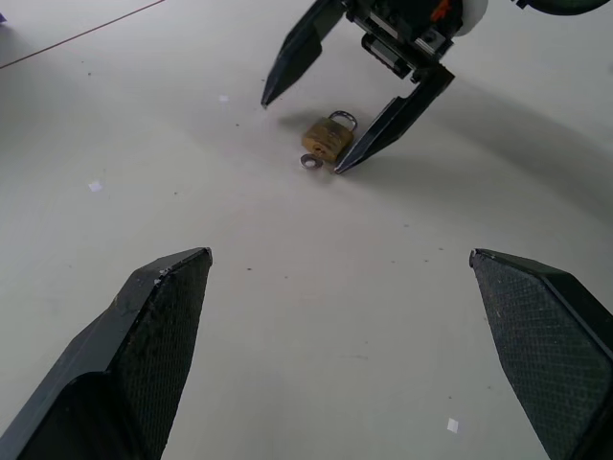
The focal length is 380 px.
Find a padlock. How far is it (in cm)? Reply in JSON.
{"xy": [329, 138], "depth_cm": 22.3}
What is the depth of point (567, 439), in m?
0.06
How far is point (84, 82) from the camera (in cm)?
23.3
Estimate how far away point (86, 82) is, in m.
0.23
